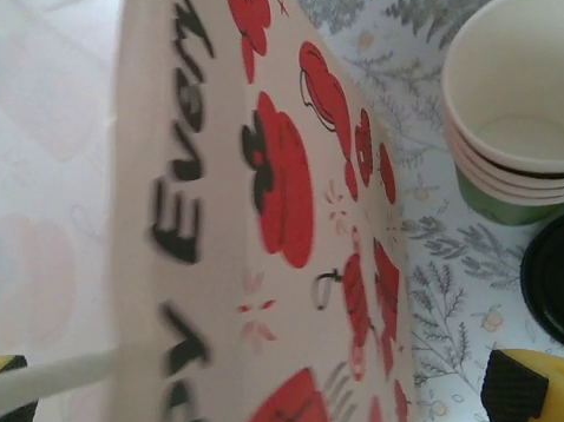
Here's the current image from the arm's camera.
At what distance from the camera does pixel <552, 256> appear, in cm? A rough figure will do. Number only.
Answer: 29
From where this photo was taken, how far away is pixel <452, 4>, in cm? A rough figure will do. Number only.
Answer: 39
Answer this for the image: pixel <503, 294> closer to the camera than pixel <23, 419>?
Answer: No.
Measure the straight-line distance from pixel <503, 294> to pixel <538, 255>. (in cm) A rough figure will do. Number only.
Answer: 4
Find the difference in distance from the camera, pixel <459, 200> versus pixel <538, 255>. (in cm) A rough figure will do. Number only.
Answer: 6
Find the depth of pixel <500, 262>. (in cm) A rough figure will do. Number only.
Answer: 33
